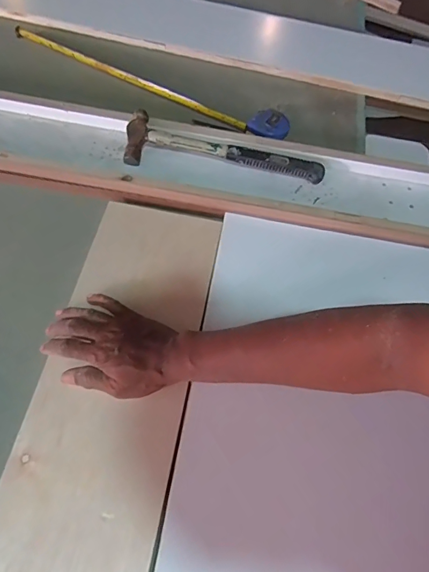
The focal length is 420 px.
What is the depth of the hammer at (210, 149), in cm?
65.4
